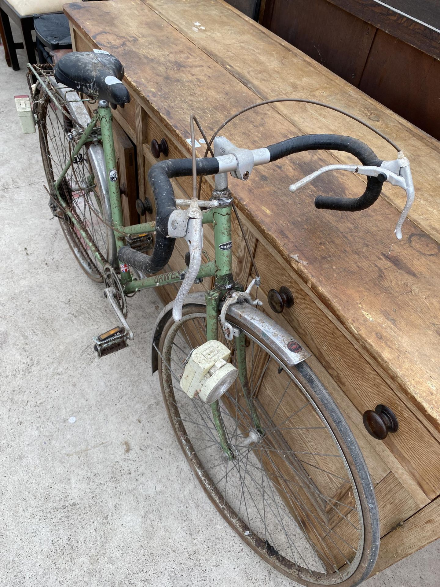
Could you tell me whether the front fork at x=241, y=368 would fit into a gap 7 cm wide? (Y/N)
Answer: N.
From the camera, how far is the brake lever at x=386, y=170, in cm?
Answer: 86.1 cm.
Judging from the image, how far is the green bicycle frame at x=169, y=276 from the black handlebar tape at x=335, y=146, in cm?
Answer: 44.0 cm.
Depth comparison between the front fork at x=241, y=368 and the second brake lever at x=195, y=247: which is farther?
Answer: The front fork.
